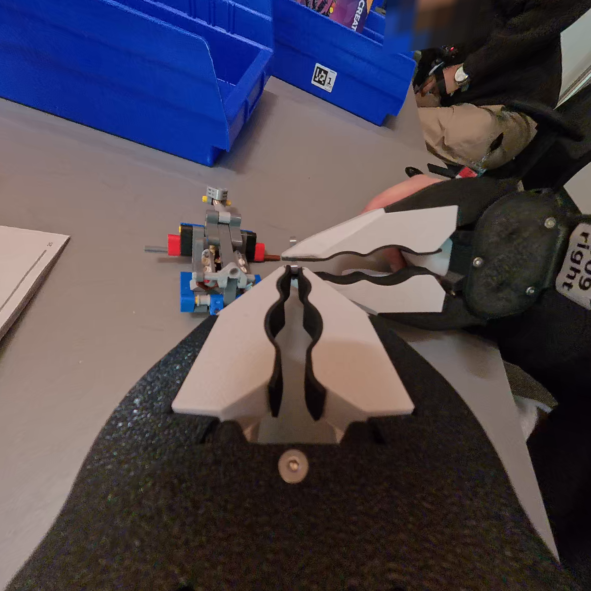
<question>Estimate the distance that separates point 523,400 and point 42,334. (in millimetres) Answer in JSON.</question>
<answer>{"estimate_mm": 473}</answer>
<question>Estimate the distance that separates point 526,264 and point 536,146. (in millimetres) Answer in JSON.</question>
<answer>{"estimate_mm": 959}</answer>
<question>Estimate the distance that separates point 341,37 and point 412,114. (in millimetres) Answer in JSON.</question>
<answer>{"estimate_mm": 257}</answer>
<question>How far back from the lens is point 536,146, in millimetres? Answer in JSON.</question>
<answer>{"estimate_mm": 756}</answer>
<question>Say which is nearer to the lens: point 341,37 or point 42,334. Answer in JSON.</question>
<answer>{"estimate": "point 42,334"}</answer>
